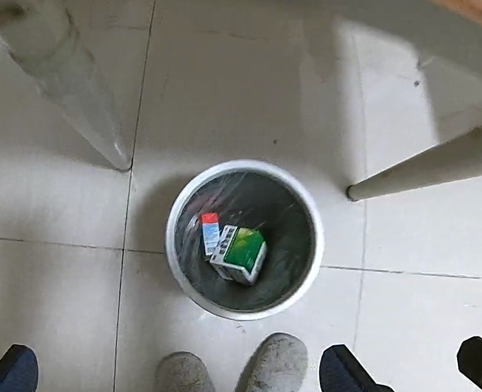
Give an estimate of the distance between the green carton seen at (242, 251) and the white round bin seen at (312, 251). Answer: 155 mm
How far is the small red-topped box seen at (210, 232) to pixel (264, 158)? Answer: 242 mm
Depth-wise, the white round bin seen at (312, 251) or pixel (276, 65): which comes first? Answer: the white round bin seen at (312, 251)
